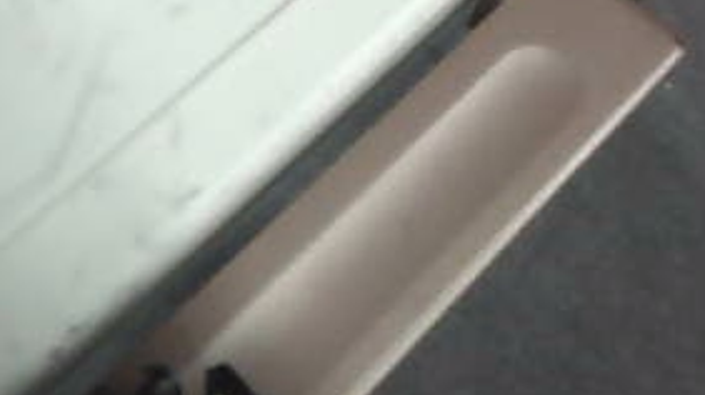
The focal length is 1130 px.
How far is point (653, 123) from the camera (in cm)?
37.6
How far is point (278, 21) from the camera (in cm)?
13.7
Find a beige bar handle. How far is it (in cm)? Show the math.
Pixel: (328, 298)
Edges: (352, 147), (481, 269)
Size in pixels = √((481 - 352)² + (269 - 147)²) = 178 px
Physical size ≈ 2.2 cm
Depth = focal length × physical size / size in pixels = 1130 × 2.2 / 178 = 14.0 cm
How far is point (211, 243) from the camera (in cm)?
13.1
